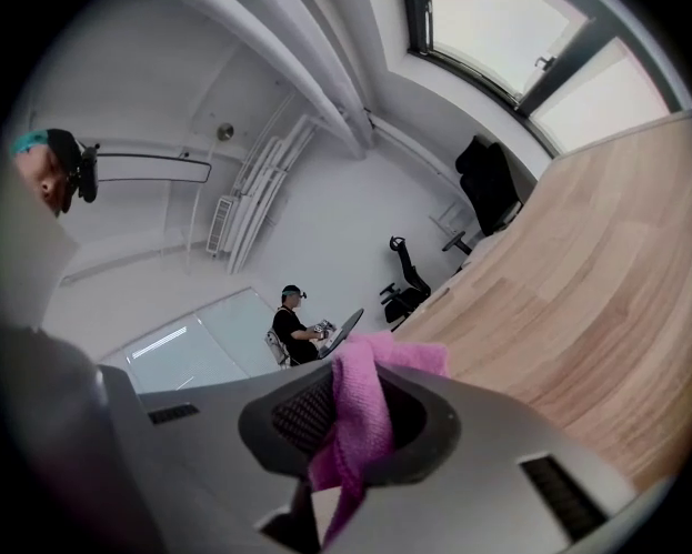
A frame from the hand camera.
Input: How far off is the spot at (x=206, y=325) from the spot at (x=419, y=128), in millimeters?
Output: 3319 millimeters
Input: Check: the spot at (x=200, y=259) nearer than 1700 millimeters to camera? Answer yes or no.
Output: No
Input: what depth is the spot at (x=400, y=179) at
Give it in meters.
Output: 1.767 meters
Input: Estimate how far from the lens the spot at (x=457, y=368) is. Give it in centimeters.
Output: 23.5 centimeters
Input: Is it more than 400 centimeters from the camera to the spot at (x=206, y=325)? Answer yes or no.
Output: No
